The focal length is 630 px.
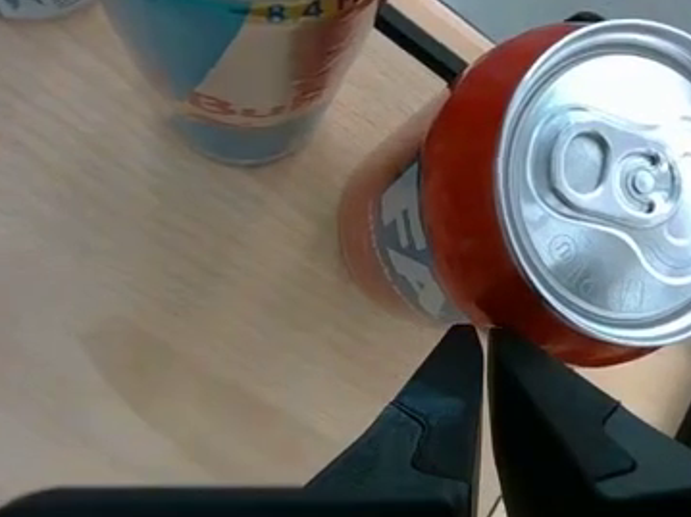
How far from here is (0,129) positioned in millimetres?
196

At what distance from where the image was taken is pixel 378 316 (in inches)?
8.43

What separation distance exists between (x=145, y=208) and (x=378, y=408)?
0.325 ft

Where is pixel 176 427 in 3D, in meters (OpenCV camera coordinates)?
(-0.052, 0.053, 0.203)

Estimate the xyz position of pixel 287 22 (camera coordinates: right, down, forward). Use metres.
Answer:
(-0.007, -0.031, 0.084)

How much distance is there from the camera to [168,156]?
0.203 metres

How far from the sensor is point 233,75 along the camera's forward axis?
106mm

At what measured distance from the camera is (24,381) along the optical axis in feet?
0.646

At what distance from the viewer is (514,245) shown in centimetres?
9.3

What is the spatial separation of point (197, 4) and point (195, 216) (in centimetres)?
12.8

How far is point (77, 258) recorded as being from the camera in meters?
0.199

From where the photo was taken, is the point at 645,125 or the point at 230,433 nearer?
the point at 645,125

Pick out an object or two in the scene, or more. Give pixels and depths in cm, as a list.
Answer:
- red can (597, 200): 9.4 cm

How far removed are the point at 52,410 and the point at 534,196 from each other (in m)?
0.164

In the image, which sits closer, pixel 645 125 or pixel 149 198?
pixel 645 125

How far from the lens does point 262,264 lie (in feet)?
0.682

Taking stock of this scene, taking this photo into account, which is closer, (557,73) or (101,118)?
(557,73)

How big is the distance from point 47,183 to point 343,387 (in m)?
0.110
